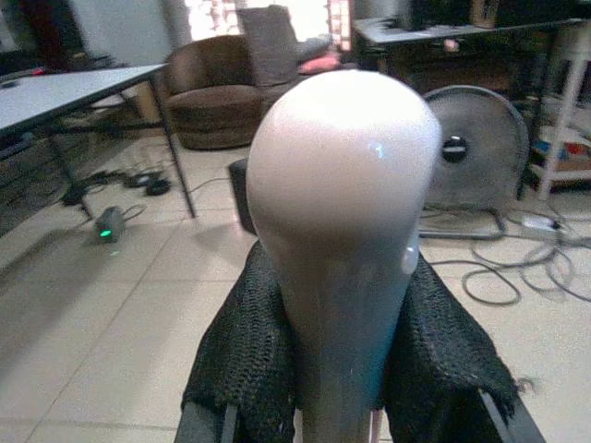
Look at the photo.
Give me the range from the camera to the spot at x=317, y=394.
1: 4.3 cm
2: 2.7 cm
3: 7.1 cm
3
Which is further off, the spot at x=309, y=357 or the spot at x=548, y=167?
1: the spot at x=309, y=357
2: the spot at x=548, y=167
2
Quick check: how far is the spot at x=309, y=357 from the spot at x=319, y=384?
0.7 cm
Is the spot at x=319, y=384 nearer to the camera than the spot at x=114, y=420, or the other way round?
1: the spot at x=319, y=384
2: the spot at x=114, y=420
1
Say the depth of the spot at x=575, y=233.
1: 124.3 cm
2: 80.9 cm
1
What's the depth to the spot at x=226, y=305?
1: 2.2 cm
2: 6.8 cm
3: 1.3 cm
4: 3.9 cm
2
